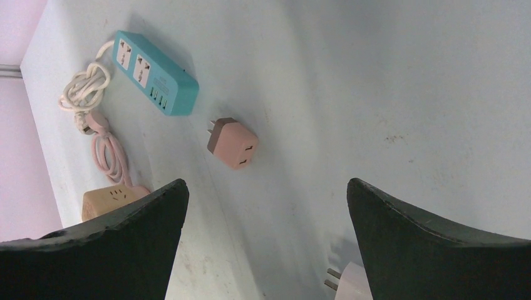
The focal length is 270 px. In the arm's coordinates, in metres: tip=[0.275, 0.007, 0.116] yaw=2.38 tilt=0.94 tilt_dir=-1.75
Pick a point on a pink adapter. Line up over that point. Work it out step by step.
Pink adapter: pixel (232, 144)
Spot straight below the gripper: (345, 155)
Offset right in the picture ≈ -0.108 m
Offset up in the picture ≈ 0.006 m
Picture right, in the arm's axes = (cos(yaw), sin(yaw)) = (cos(2.38), sin(2.38)) = (-0.724, 0.690)
Picture up, in the arm's axes = (-sin(yaw), cos(yaw)) = (-0.690, -0.724)
Move = offset right · picture right + offset up · picture up = -0.108 · (-0.724, 0.690) + 0.006 · (-0.690, -0.724) = (0.074, -0.079) m
Target = tip + move = (0.275, 0.007) + (0.074, -0.079) = (0.349, -0.072) m
Length of the move = √(0.074² + (-0.079)²) = 0.108 m
Lined up already (within 0.02 m)? 0.108 ≥ 0.02, so no
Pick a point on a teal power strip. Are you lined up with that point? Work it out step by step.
Teal power strip: pixel (156, 72)
Spot straight below the gripper: (345, 155)
Offset right in the picture ≈ -0.227 m
Offset up in the picture ≈ 0.089 m
Picture right, in the arm's axes = (cos(yaw), sin(yaw)) = (cos(2.38), sin(2.38)) = (-0.724, 0.690)
Picture up, in the arm's axes = (-sin(yaw), cos(yaw)) = (-0.690, -0.724)
Move = offset right · picture right + offset up · picture up = -0.227 · (-0.724, 0.690) + 0.089 · (-0.690, -0.724) = (0.103, -0.221) m
Target = tip + move = (0.275, 0.007) + (0.103, -0.221) = (0.378, -0.214) m
Length of the move = √(0.103² + (-0.221)²) = 0.244 m
Lined up (within 0.02 m)? 0.244 ≥ 0.02, so no
